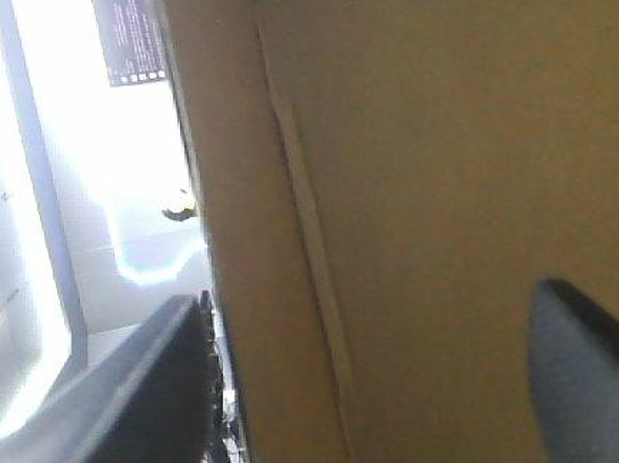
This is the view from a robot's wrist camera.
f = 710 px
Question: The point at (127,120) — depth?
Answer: Estimated at 169.5 inches.

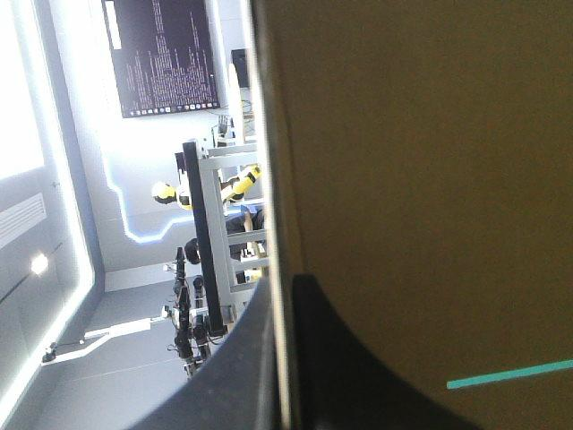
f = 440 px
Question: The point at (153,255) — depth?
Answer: Estimated at 191.0 inches.

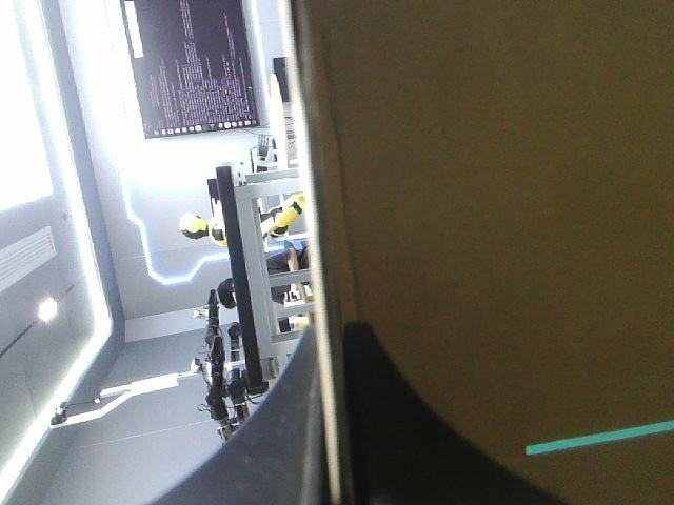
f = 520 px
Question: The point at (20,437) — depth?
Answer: Estimated at 130.9 inches.

